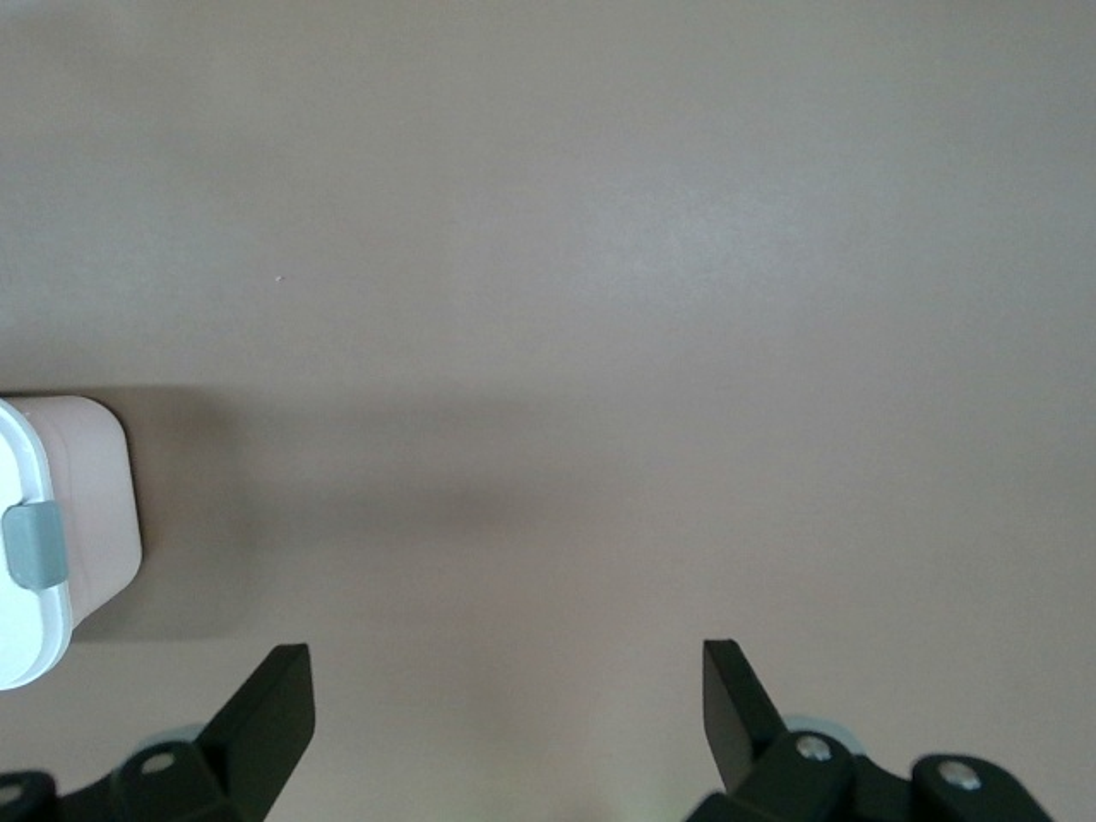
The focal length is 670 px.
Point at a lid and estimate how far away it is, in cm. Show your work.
Position in the image: (36, 620)
Edge pixels: (35, 435), (35, 679)
Apparent span = 679 − 435 = 244 px
Physical span ≈ 19.0 cm
Depth = focal length × physical span / apparent span = 670 × 19.0 / 244 = 52.2 cm
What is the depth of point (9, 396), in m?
0.627
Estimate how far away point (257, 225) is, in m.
0.594
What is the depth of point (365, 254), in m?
0.594
